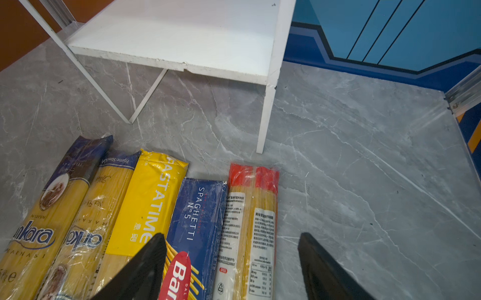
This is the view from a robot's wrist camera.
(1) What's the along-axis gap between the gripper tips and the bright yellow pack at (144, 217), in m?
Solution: 0.114 m.
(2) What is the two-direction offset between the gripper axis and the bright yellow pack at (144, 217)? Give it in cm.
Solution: Left 12.8 cm, then down 11.0 cm.
